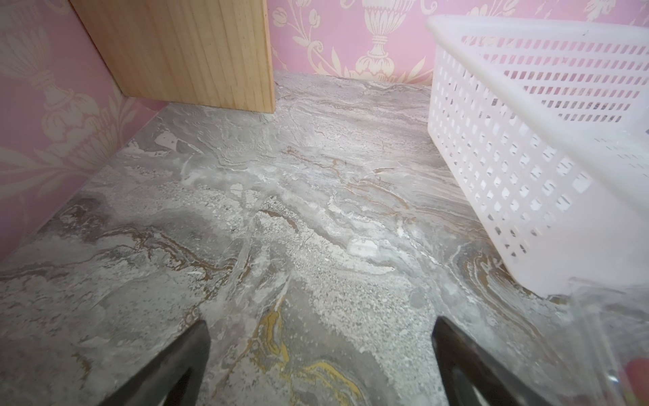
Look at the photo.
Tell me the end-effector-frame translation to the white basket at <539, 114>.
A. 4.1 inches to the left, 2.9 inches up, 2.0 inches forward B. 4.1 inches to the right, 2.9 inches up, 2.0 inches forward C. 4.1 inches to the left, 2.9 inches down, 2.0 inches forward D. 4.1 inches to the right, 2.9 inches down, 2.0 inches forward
B. 4.1 inches to the right, 2.9 inches up, 2.0 inches forward

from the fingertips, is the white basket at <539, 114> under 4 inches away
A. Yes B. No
B. No

